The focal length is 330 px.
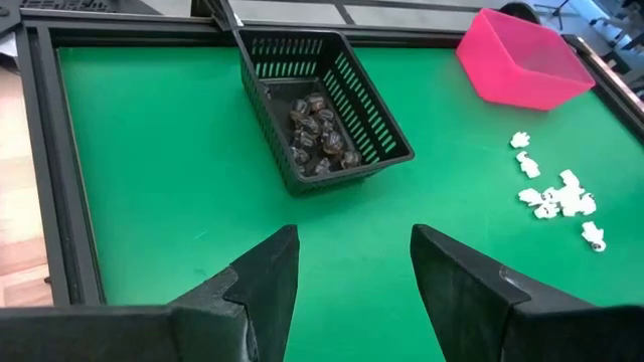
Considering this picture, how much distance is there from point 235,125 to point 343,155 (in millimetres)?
99

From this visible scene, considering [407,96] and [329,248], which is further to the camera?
[407,96]

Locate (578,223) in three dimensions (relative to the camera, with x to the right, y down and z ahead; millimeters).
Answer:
(304, 49, 388)

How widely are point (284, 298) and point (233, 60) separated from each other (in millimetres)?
296

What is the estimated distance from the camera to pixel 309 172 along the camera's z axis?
27.4cm

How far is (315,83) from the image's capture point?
0.33 m

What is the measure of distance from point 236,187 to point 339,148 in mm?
93

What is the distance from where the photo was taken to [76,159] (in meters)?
0.22

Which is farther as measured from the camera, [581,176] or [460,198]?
[581,176]

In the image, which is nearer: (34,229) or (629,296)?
(34,229)

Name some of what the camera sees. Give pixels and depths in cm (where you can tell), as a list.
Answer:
- pink bin [524, 69]
- basket [324, 107]: 31.1 cm

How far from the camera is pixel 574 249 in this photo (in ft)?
1.19

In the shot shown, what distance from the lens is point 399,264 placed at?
0.898ft

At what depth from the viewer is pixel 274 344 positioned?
7.7 centimetres

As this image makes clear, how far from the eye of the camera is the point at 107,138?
0.24 meters

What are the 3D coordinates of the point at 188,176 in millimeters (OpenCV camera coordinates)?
(-104, -5, 248)

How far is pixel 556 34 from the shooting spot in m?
0.51

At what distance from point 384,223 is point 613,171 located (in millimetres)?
426
